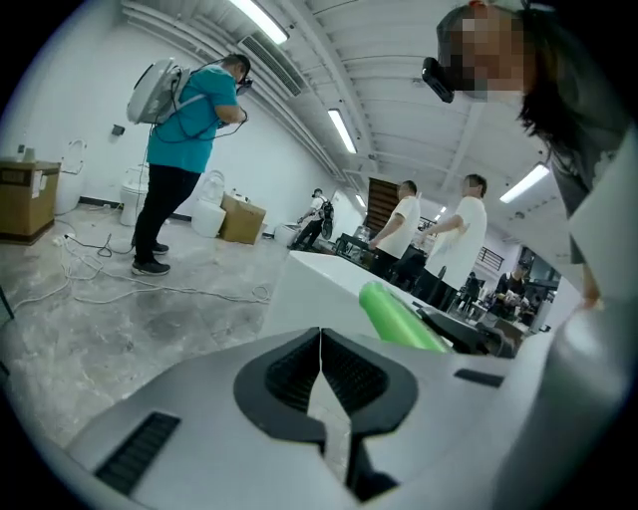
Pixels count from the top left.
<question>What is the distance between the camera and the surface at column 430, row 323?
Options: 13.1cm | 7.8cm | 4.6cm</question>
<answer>13.1cm</answer>
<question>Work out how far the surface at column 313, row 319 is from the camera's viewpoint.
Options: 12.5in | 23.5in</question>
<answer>23.5in</answer>
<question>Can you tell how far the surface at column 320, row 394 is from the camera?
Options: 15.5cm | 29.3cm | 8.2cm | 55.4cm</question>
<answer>55.4cm</answer>
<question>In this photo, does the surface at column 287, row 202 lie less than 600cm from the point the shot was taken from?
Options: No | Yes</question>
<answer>Yes</answer>
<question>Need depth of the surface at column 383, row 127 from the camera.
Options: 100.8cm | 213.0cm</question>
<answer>213.0cm</answer>
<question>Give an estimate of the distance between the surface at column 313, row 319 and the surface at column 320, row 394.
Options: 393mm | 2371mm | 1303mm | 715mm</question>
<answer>393mm</answer>
